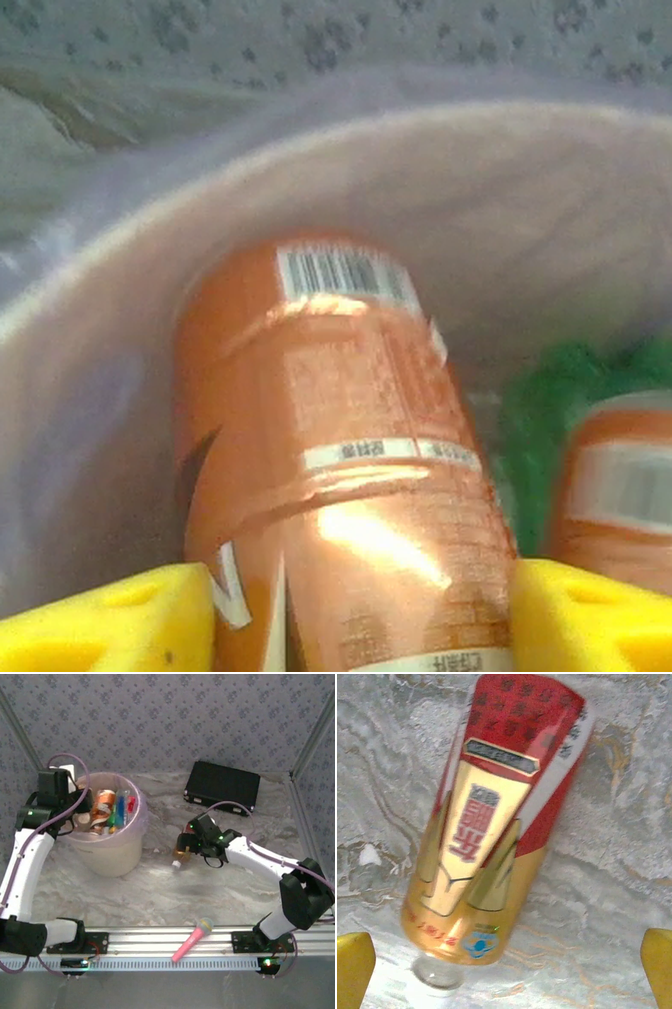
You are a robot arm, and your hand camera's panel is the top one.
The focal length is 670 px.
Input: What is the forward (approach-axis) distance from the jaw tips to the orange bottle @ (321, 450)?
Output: 0.6 inches along the approach axis.
